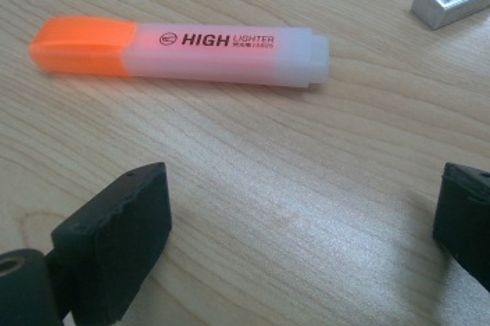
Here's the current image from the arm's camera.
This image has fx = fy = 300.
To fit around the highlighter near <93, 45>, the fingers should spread 0.022 m.
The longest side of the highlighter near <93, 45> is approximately 0.120 m.
